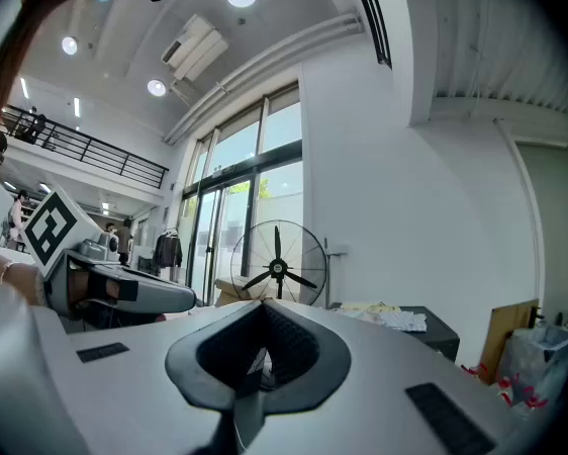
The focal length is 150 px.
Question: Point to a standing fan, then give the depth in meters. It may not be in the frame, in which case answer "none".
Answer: [277, 266], 1.1 m

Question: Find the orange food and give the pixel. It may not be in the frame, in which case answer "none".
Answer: none

